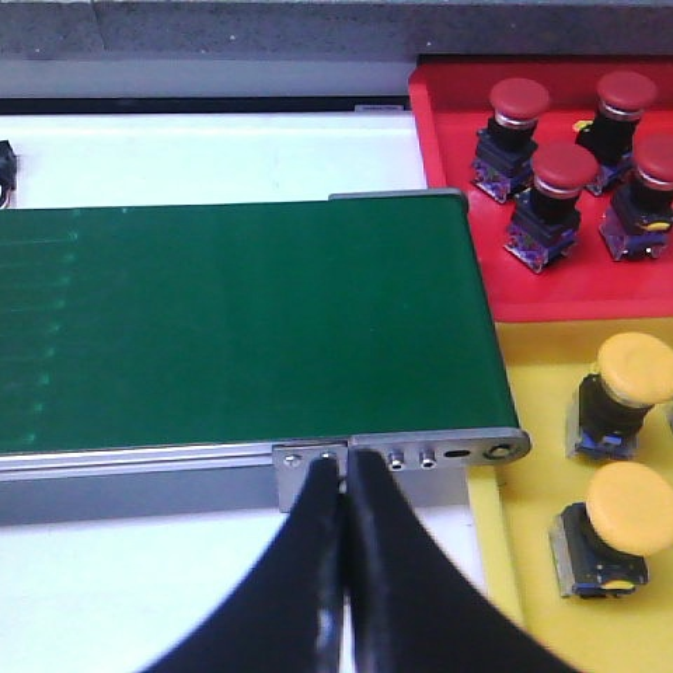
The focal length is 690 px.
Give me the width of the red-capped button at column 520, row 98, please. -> 36 millimetres
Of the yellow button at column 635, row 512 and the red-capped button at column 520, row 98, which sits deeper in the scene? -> the red-capped button
